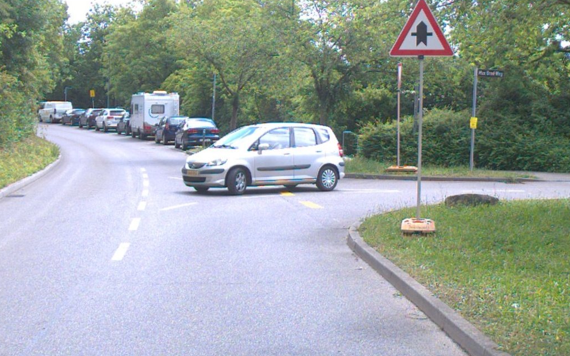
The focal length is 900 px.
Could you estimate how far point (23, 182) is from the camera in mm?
20642

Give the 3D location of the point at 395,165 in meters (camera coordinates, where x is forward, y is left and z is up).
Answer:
(26.95, -3.32, 0.38)

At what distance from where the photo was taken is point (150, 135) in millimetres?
56050

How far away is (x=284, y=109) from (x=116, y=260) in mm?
33949

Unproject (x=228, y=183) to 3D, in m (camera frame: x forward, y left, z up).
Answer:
(19.27, 1.20, -0.11)

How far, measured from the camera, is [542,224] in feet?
41.8

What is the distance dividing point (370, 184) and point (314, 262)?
12.9 meters

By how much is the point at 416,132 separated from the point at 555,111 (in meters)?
4.60

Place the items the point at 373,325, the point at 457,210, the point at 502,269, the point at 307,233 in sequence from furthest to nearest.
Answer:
1. the point at 457,210
2. the point at 307,233
3. the point at 502,269
4. the point at 373,325

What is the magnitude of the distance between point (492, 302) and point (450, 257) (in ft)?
7.16

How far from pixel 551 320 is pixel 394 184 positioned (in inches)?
647

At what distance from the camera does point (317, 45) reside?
25.6 meters

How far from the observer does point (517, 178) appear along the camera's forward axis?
79.6ft

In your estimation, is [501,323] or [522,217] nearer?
[501,323]

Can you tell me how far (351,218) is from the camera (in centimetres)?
1454

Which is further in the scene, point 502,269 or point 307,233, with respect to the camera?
point 307,233

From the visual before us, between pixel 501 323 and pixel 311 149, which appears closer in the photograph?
pixel 501 323

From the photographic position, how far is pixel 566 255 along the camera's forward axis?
10013 millimetres

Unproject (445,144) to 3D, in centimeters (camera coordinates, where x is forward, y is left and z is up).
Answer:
(2932, -522, 103)

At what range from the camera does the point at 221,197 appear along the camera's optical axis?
18.9 m

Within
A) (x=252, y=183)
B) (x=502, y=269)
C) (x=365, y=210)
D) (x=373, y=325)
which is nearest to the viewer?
(x=373, y=325)

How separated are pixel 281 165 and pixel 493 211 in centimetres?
775

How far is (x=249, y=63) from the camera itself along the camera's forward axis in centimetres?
2767
